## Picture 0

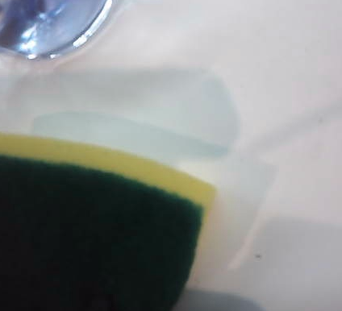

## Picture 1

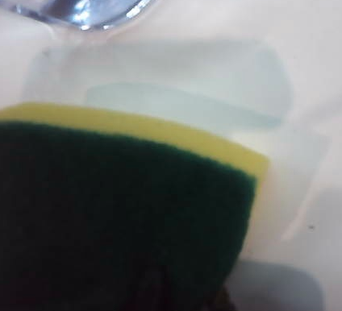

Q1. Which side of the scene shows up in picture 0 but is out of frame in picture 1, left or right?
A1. right

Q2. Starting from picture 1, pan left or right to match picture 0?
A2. right

